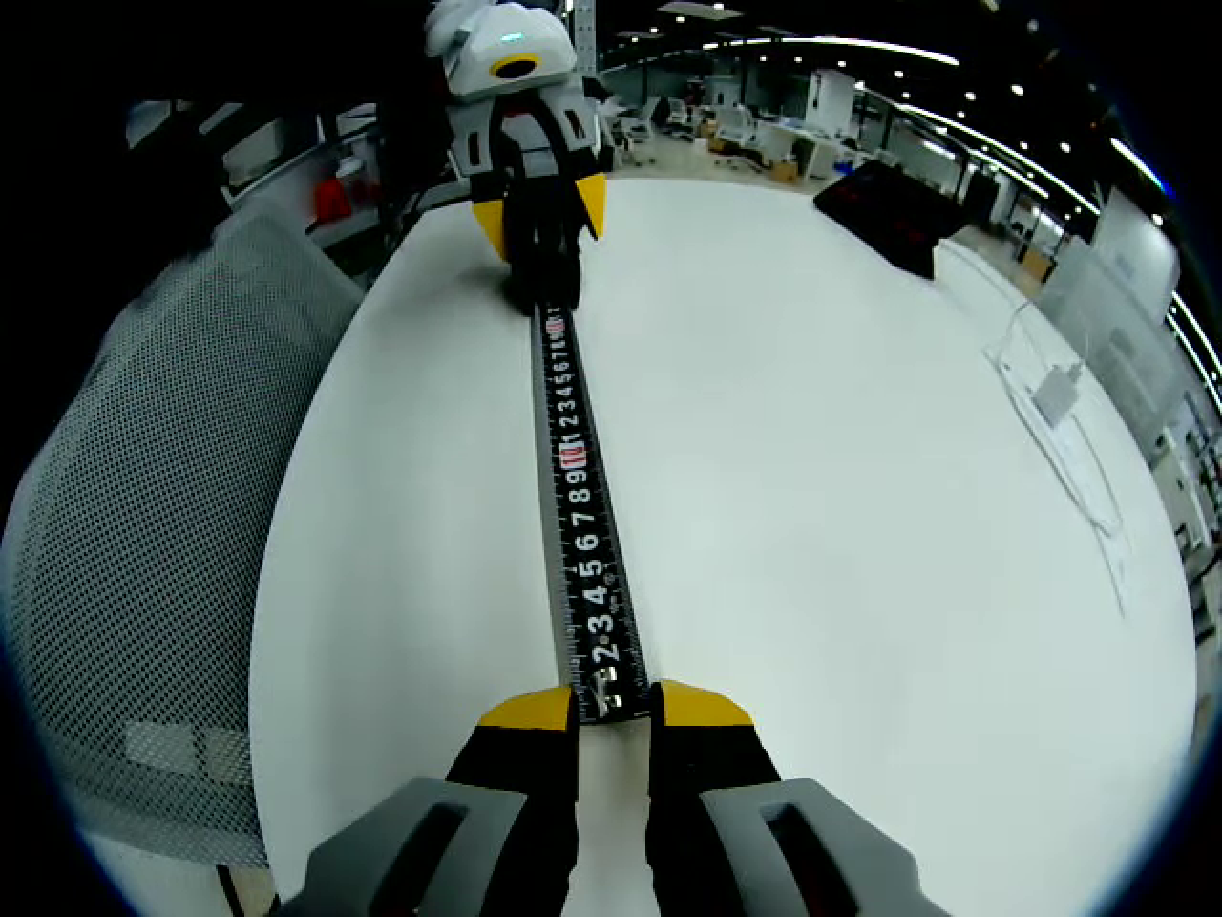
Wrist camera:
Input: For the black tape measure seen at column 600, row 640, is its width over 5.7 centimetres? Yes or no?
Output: no
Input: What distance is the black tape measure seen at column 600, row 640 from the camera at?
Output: Approximately 12.4 centimetres.
